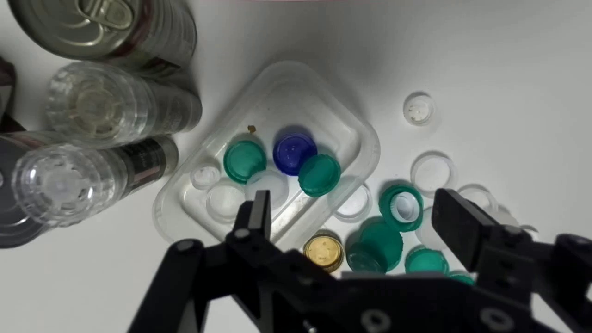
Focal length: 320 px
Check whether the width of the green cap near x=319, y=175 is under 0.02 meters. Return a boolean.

false

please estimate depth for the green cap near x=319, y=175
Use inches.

The camera is 11 inches from the green cap near x=319, y=175.

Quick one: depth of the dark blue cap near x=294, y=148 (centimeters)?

Approximately 29 centimeters.

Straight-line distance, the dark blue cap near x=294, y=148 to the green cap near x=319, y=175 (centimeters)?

roughly 4 centimeters

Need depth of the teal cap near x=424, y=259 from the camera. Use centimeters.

Depth: 31 centimeters.

